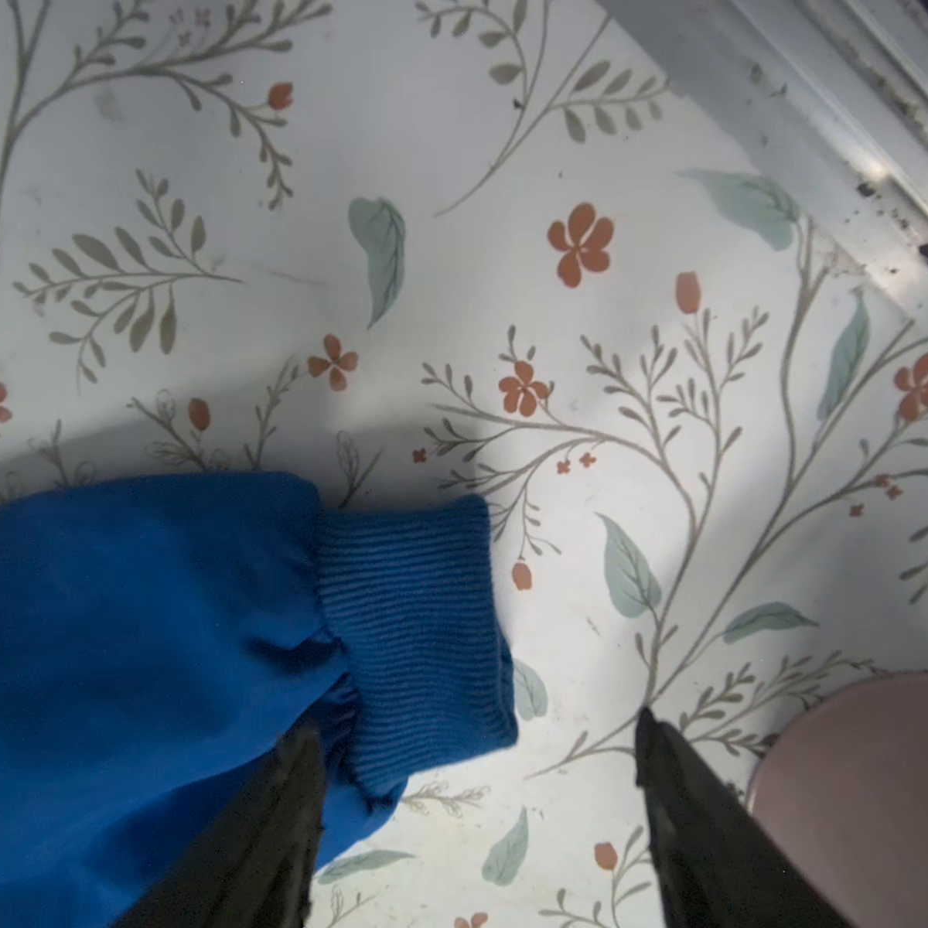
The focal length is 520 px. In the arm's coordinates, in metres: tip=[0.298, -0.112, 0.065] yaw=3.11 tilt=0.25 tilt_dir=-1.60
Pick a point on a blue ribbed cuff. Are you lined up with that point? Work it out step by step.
Blue ribbed cuff: at (412, 628)
Where the gripper would land: (496, 660)
Error right in the image: about -0.019 m
Error up in the image: about 0.007 m
Image right, in the arm's axes = (cos(yaw), sin(yaw)) = (cos(3.11), sin(3.11)) = (-1.000, 0.032)
Image up, in the arm's axes = (-sin(yaw), cos(yaw)) = (-0.032, -1.000)
Move = error right * image right + error up * image up = -0.019 * (-1.000, 0.032) + 0.007 * (-0.032, -1.000) = (0.019, -0.008) m
New position = tip + move = (0.298, -0.112) + (0.019, -0.008) = (0.317, -0.120) m
Distance to move = sqrt(0.019^2 + (-0.008)^2) = 0.021 m
Lined up (within 0.02 m)? 0.021 >= 0.02, so no
